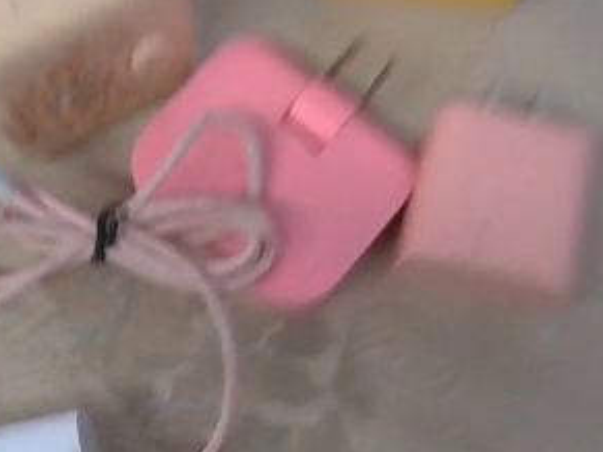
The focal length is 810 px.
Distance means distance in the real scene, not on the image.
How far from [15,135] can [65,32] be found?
3.8cm

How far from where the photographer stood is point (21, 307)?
8.42 inches

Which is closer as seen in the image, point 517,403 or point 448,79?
point 517,403

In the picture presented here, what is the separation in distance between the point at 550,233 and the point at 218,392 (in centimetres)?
9.3

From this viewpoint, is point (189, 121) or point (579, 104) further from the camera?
point (579, 104)

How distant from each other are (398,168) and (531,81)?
0.058m

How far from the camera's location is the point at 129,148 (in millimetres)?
231

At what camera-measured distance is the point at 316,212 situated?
0.213 m

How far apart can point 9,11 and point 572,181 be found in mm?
140

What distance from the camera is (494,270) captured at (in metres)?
0.205

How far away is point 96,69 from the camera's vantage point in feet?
0.649

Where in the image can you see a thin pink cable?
(90, 231)

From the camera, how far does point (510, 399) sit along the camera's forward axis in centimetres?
22.1

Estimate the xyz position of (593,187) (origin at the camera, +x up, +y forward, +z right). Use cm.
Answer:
(1.0, 24.2, 8.2)

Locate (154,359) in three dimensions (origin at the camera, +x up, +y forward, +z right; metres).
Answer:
(-0.036, 0.214, -0.040)

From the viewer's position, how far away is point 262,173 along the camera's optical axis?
0.700ft

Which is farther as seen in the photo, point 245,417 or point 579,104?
point 579,104

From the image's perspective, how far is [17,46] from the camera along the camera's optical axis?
17.7cm
